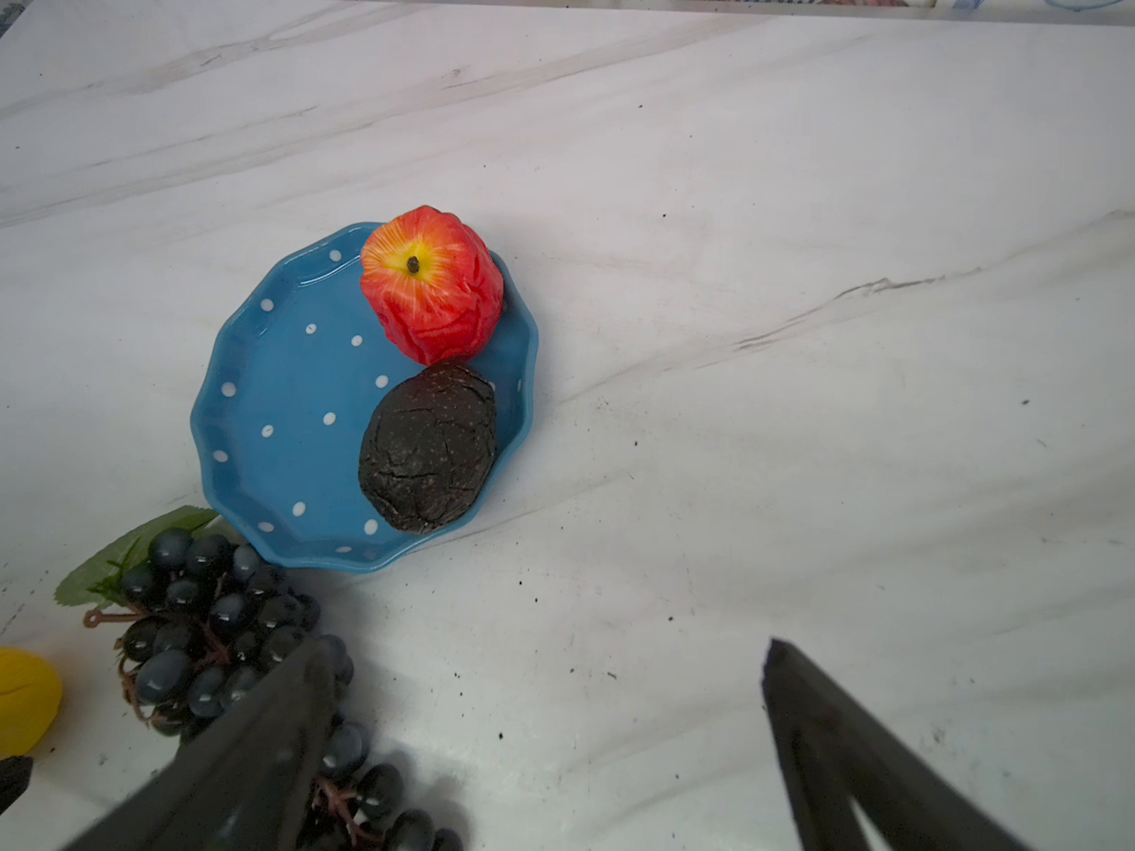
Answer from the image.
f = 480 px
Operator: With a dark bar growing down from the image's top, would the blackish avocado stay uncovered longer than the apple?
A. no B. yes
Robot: B
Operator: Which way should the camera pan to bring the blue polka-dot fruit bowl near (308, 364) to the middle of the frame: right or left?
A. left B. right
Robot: A
